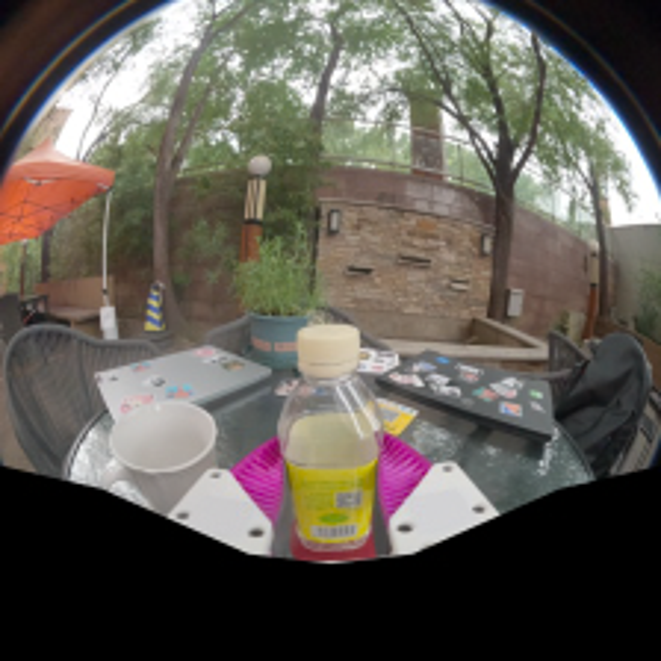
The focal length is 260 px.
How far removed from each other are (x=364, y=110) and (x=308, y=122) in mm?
1144

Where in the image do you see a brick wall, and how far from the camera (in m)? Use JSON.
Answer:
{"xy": [399, 252], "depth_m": 3.210}

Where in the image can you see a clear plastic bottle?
(331, 450)

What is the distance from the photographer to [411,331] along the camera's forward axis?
344.8 cm

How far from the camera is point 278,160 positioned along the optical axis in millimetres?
2354

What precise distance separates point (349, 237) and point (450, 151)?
7.074 ft

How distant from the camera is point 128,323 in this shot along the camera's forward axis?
3187 millimetres

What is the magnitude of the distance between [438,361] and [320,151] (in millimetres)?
2741

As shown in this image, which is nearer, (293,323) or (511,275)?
(293,323)

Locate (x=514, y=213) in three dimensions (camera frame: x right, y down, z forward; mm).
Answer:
(3016, -1896, 3100)

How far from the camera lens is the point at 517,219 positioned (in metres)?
3.13

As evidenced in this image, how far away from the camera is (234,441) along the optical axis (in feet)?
0.94

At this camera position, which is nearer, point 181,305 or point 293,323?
point 293,323

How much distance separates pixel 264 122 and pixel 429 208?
243.7 cm

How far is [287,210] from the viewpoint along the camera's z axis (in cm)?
243.6

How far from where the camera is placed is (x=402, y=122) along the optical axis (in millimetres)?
2722

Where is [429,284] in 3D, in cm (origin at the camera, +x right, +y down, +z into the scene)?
(132.4, -60.1, 330.6)

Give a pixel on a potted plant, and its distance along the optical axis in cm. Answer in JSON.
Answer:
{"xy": [275, 290], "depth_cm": 50.8}

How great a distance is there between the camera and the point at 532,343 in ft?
6.63

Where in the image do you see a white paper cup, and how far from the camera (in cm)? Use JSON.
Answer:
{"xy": [163, 450], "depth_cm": 17.4}

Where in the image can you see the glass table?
(473, 458)

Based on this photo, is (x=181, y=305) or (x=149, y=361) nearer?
(x=149, y=361)
